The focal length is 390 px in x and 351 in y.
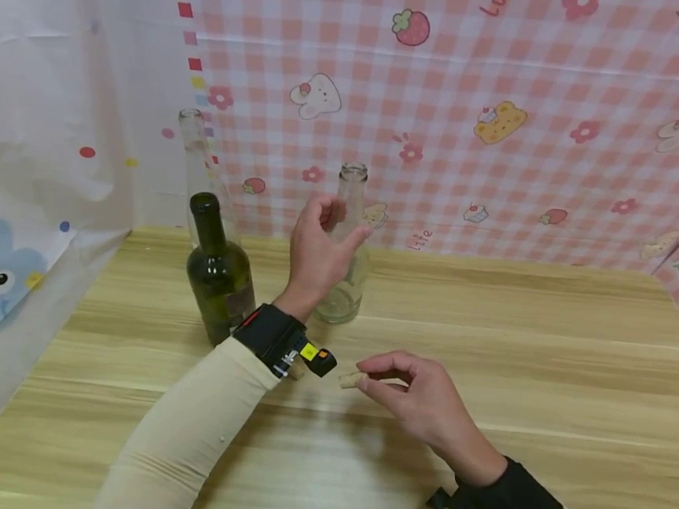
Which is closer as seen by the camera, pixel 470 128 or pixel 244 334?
pixel 244 334

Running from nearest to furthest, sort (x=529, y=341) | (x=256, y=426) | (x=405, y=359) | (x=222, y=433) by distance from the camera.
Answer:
(x=222, y=433), (x=405, y=359), (x=256, y=426), (x=529, y=341)

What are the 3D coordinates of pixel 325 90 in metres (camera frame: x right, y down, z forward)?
(-0.019, -0.250, 0.536)

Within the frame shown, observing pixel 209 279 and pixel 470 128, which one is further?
pixel 470 128

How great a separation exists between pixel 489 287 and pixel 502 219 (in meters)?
0.133

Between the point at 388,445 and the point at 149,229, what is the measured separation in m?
0.600

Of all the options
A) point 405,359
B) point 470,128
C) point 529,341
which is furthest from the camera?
point 529,341

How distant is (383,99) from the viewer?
53.6 centimetres

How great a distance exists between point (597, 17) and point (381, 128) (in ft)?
0.903

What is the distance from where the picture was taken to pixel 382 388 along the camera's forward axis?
0.419 metres

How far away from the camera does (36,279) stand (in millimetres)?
525

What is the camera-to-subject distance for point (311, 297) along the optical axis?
1.415 ft

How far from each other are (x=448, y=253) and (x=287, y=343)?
43.7 cm

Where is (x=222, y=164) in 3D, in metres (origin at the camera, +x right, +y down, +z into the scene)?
(-0.192, -0.163, 0.635)

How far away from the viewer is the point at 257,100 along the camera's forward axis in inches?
21.56

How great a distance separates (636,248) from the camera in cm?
71.8

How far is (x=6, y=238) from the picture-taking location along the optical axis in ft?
1.593

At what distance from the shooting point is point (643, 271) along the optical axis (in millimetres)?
757

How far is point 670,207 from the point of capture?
64.3cm

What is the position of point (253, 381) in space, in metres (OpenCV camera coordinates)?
(-0.087, 0.142, 0.394)

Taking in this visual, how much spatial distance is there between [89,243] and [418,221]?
0.557 metres

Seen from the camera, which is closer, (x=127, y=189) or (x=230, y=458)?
(x=230, y=458)

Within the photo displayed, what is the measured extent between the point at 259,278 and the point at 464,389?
0.393 meters
